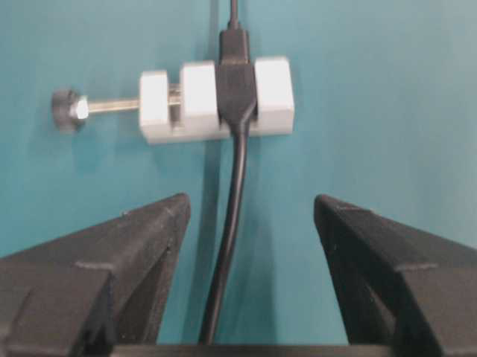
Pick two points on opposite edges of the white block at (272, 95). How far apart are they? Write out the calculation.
Actual size: about 1.6 cm
Endpoints: (257, 95), (293, 95)
Size in pixels = 293 - 257 = 36 px
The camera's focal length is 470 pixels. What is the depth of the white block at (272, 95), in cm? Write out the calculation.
Distance from the camera = focal length * actual size / size in pixels = 470 * 1.6 / 36 = 20.9 cm
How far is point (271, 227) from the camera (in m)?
0.215
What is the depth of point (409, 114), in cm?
23.2
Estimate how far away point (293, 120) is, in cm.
21.3
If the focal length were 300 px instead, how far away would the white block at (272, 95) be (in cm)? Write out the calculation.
Distance from the camera = focal length * actual size / size in pixels = 300 * 1.6 / 36 = 13.3 cm
